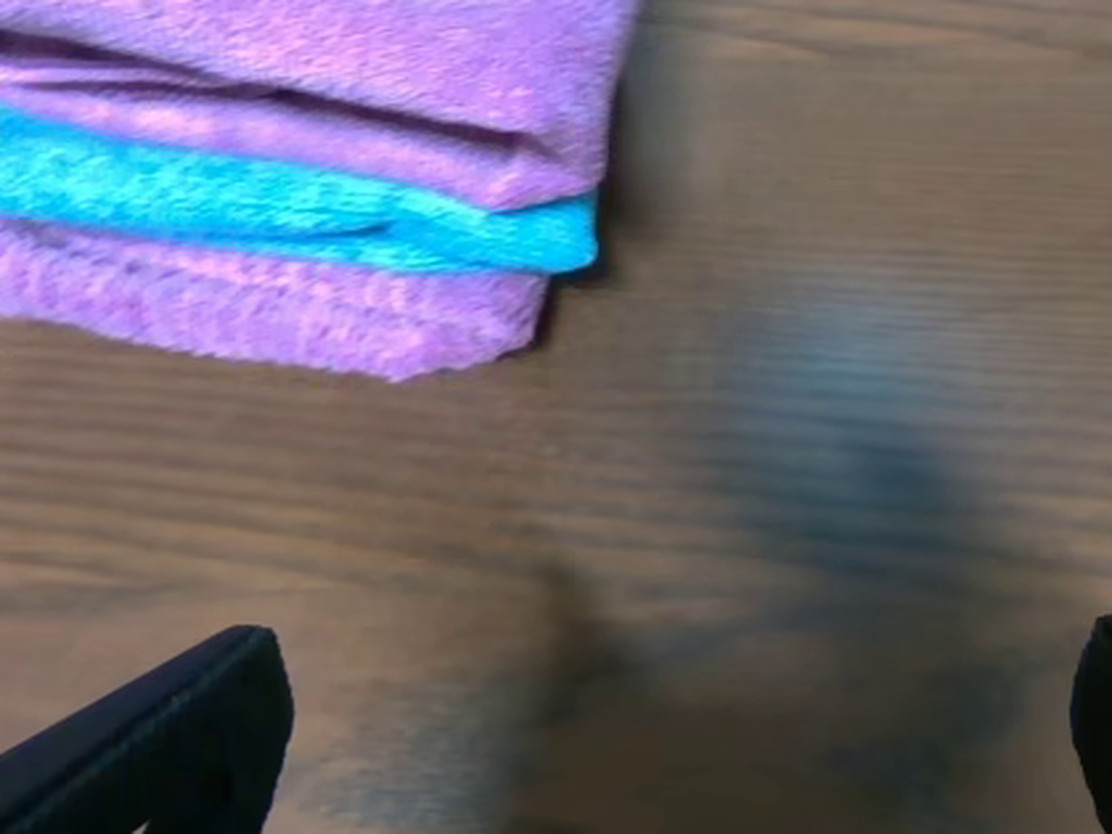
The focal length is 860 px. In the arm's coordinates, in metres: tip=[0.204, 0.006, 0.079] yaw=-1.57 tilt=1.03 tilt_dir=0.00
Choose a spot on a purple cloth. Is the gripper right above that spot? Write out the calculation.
Purple cloth: pixel (369, 27)
Spot straight below the gripper: (658, 773)
Gap right in the image ≈ -0.056 m
Gap up in the image ≈ 0.117 m
Image right, in the arm's axes = (cos(yaw), sin(yaw)) = (cos(-1.57), sin(-1.57)) = (0.001, -1.000)
Image up, in the arm's axes = (-sin(yaw), cos(yaw)) = (1.000, 0.001)
Move = gap right * image right + gap up * image up = -0.056 * (0.001, -1.000) + 0.117 * (1.000, 0.001) = (0.117, 0.056) m
Goal = tip + move = (0.204, 0.006) + (0.117, 0.056) = (0.321, 0.062) m
Length of the move = sqrt(0.117^2 + 0.056^2) = 0.130 m
Lined up (within 0.02 m)? 0.130 >= 0.02, so no
